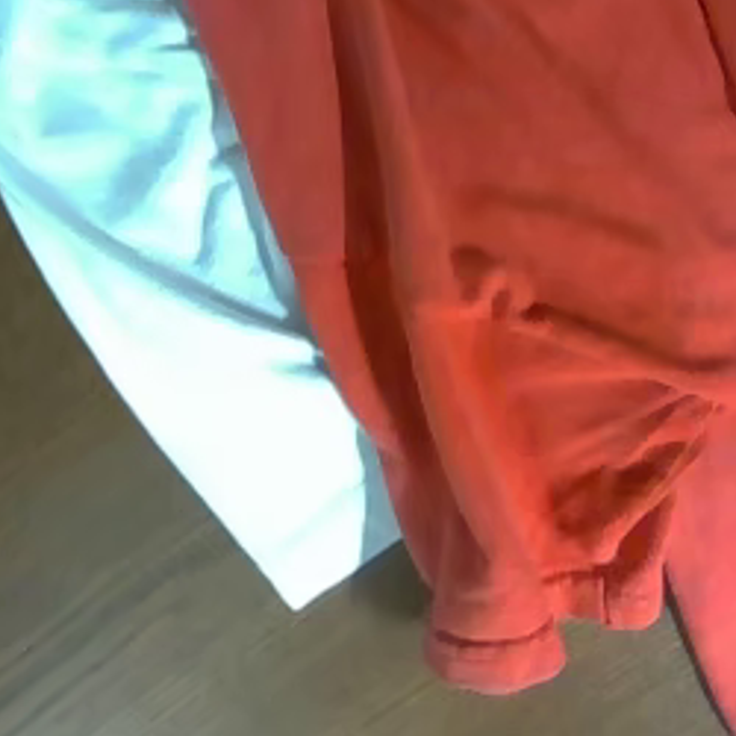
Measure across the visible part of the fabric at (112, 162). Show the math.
Real size ≈ 6.9 cm
Endpoints: (14, 220), (221, 100)
Apparent size = √((221 - 14)² + (220 - 100)²) = 239 px
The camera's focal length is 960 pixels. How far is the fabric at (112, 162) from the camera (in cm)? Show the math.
Depth = focal length · real size / apparent size = 960 · 6.9 / 239 = 27.7 cm
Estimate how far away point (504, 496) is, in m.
0.263
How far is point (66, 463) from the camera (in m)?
0.298
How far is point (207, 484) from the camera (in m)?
0.296
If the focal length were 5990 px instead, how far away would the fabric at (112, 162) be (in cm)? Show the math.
Depth = focal length · real size / apparent size = 5990 · 6.9 / 239 = 172.9 cm
